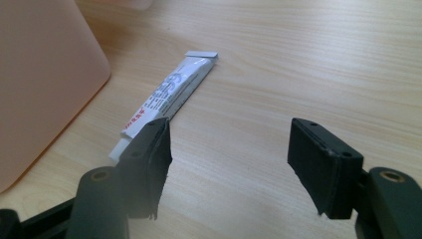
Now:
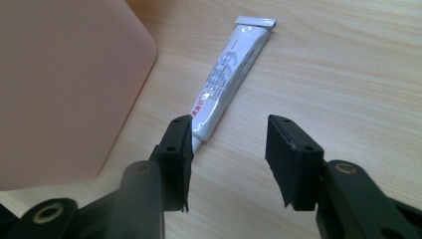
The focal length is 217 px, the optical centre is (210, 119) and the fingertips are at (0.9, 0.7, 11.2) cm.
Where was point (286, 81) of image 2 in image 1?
[226, 101]
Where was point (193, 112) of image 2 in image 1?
[133, 119]
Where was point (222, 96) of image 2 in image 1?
[163, 106]
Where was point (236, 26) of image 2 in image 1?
[185, 57]
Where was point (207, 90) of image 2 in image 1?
[150, 101]
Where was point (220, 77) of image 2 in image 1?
[164, 91]
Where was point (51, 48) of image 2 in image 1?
out of view
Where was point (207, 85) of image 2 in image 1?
[151, 97]
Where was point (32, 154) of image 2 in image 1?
out of view
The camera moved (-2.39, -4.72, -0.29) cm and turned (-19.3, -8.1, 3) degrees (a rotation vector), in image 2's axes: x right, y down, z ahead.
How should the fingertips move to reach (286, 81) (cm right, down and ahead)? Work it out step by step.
Match in image 1: (226, 101)
Lens distortion: small
Without the rotation = (226, 101) rotated by (19.3, 8.1, -3) degrees = (258, 19)
Parallax in y = 19 − 81 = -62 px
Pixels from centre = 19 − 119 = -100 px
Depth = (focal length × move down − pixels from centre × move ahead) ÷ parallax = (217 × (-4.72) − (-100) × (-0.29)) ÷ (-62) = (-1024.24 − 29) ÷ (-62) = -1053.24 ÷ (-62) = 17.0 cm
Right of the camera = (x − centre x) × depth ÷ focal length = (286 − 210) × 17.0 ÷ 217 = 6.0 cm
Down from the camera = (y − centre y) × depth ÷ focal length = (81 − 119) × 17.0 ÷ 217 = -3.0 cm
From the fingertips = (right, down, depth) − fingertips = (6.0, -3.0, 17.0) − (0.9, 0.7, 11.2) = (5.1, -3.7, 5.8) cm
Would the fingertips close on that exact spot? no
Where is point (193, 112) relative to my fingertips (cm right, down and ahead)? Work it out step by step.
Match in image 1: (133, 119)
Lens distortion: small
Without the rotation = (133, 119) rotated by (19.3, 8.1, -3) degrees = (161, 48)
Parallax in y = 48 − 112 = -64 px
Pixels from centre = 48 − 119 = -71 px
Depth = (focal length × move down − pixels from centre × move ahead) ÷ parallax = (217 × (-4.72) − (-71) × (-0.29)) ÷ (-64) = (-1024.24 − 20.59) ÷ (-64) = -1044.83 ÷ (-64) = 16.3 cm
Right of the camera = (x − centre x) × depth ÷ focal length = (193 − 210) × 16.3 ÷ 217 = -1.3 cm
Down from the camera = (y − centre y) × depth ÷ focal length = (112 − 119) × 16.3 ÷ 217 = -0.5 cm
From the fingertips = (right, down, depth) − fingertips = (-1.3, -0.5, 16.3) − (0.9, 0.7, 11.2) = (-2.2, -1.2, 5.1) cm
Would the fingertips close on that exact spot? no
